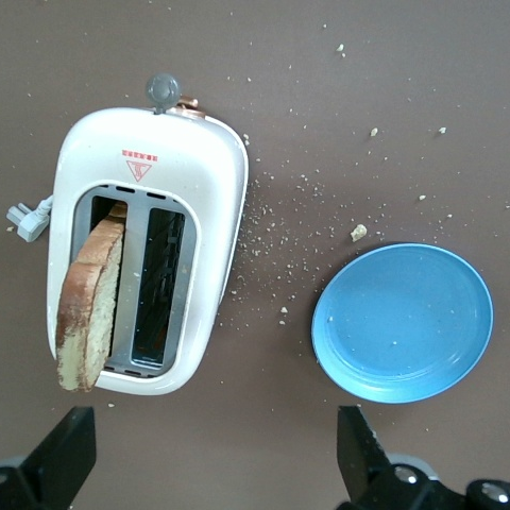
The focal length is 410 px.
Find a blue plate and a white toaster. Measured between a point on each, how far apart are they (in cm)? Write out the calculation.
Blue plate: at (402, 321), depth ~ 47.1 cm
White toaster: at (208, 190), depth ~ 27.7 cm
Offset in the image plane ~ 23.6 cm
Depth offset = 47.1 - 27.7 = 19.4 cm
Total distance = sqrt(offset in the image plane**2 + depth offset**2) = sqrt(23.6**2 + 19.4**2) = 30.6 cm
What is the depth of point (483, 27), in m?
0.380
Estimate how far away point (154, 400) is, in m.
0.528
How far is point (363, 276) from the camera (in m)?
0.454
